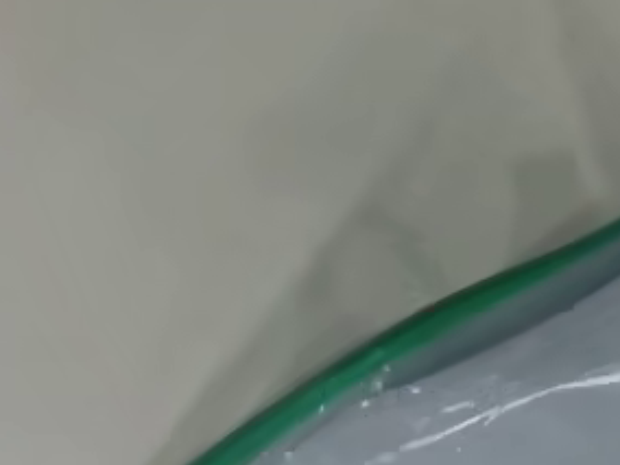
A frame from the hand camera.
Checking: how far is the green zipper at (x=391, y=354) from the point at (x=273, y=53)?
111 millimetres.
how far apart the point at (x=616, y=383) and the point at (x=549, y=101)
105 millimetres.
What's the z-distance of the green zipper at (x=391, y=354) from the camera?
439 millimetres.
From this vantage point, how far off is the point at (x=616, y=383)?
453 millimetres.
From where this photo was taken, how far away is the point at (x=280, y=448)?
425 millimetres.
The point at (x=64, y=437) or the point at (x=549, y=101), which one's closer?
The point at (x=64, y=437).
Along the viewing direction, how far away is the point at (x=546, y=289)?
454 millimetres.
